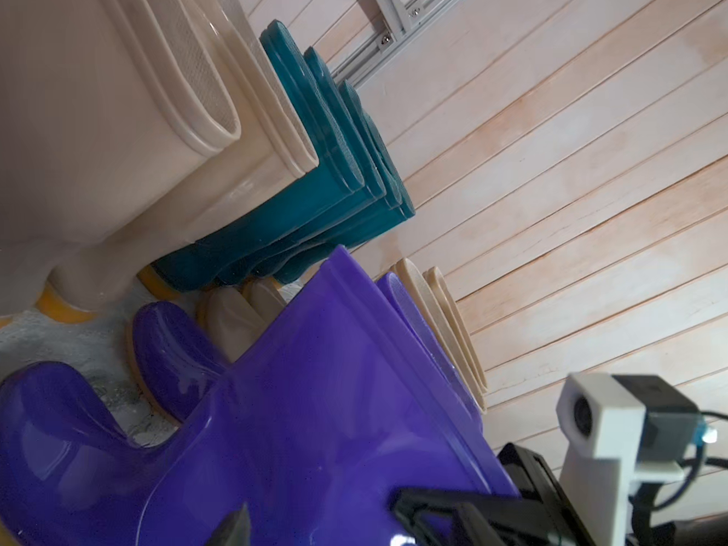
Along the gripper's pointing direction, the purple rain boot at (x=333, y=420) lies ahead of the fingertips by 86 millimeters.
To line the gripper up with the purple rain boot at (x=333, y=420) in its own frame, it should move 9 millimeters to the left and 47 millimeters down.
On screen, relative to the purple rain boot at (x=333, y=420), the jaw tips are lower.
